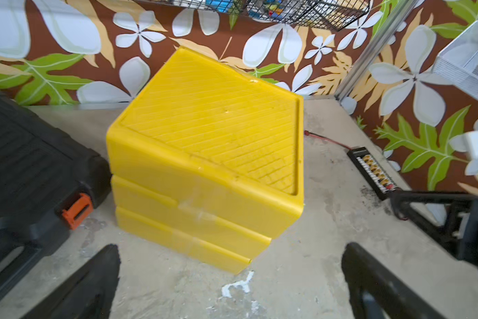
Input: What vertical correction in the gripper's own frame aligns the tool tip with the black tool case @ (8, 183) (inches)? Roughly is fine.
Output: down 4 inches
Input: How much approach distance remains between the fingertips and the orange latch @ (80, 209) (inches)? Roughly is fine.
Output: about 7 inches
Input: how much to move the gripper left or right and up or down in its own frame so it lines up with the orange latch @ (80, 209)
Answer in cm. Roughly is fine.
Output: left 22 centimeters; down 15 centimeters
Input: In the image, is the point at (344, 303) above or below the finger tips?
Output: below
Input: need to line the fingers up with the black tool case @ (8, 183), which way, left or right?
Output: left
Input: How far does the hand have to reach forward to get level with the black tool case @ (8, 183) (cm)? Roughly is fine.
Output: about 17 centimeters
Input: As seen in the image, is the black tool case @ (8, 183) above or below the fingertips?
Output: above
